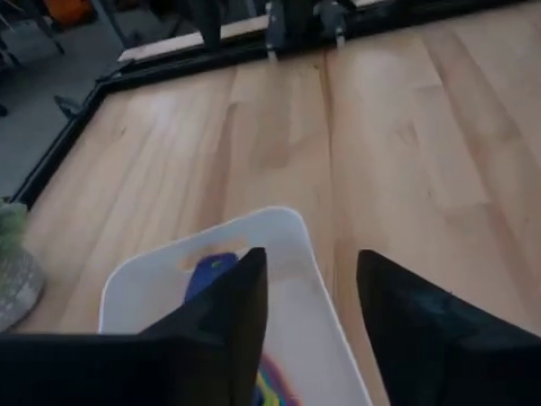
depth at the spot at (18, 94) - 3.448 meters
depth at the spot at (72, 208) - 0.458 meters
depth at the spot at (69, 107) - 0.625 meters
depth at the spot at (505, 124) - 0.352 meters
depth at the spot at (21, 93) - 3.422 meters
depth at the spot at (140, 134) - 0.539 meters
